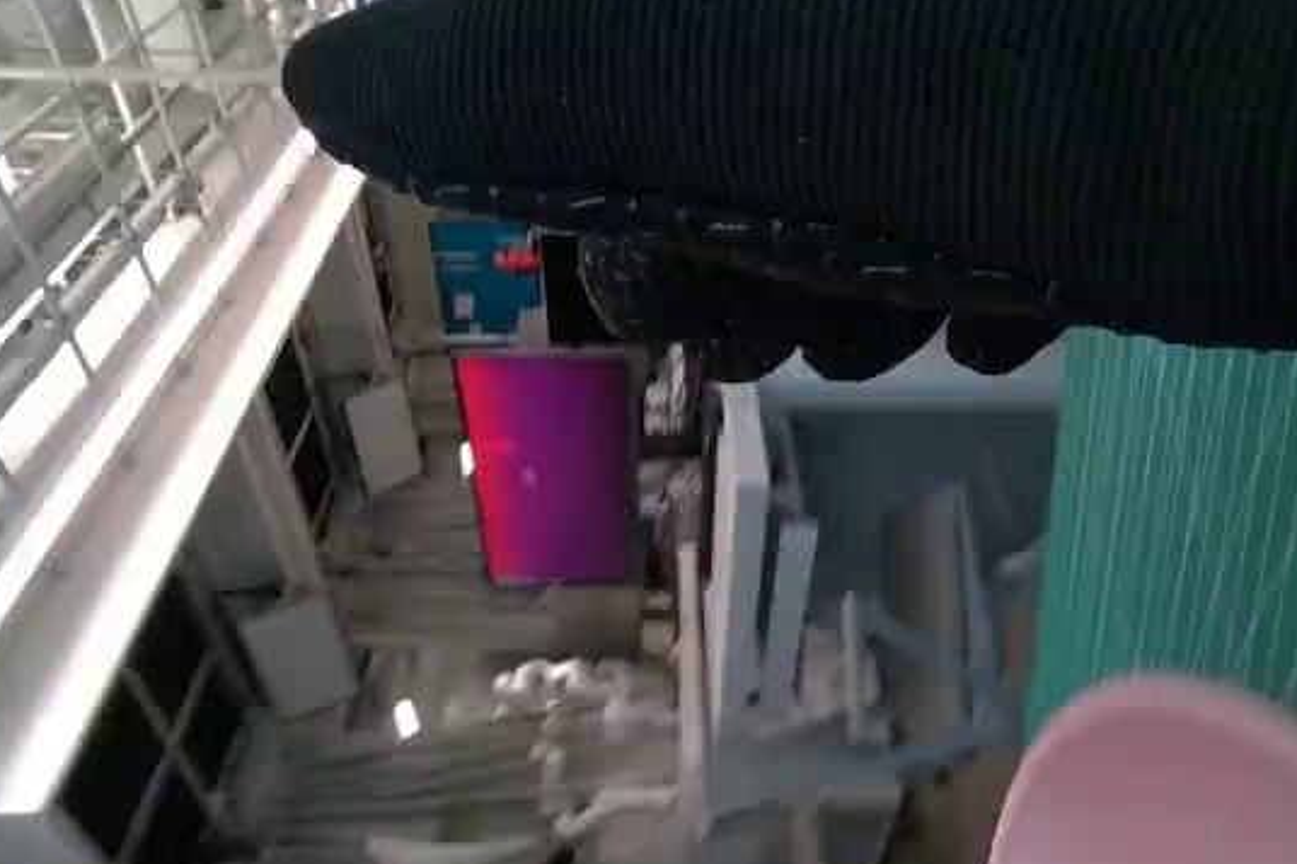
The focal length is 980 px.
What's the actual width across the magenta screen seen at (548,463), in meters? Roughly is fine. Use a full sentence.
The width of the magenta screen seen at (548,463) is 0.32 m.

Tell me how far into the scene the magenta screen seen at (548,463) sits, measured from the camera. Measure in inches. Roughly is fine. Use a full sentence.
The depth of the magenta screen seen at (548,463) is 75 in.

